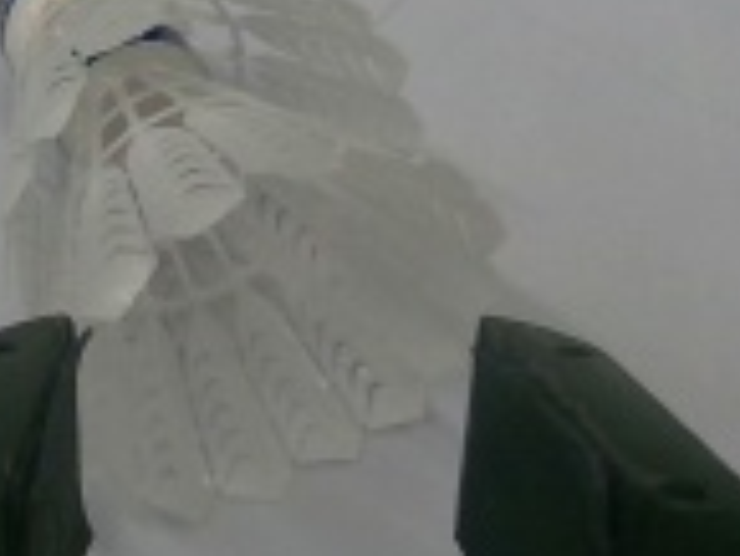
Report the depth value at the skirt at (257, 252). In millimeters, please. about 185 millimeters
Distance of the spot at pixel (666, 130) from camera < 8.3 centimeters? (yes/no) no
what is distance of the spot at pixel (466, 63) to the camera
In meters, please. about 0.207 meters
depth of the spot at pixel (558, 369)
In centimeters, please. about 9.6 centimeters
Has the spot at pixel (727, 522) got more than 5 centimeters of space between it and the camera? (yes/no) yes
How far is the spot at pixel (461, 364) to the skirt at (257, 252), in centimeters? about 3.8 centimeters
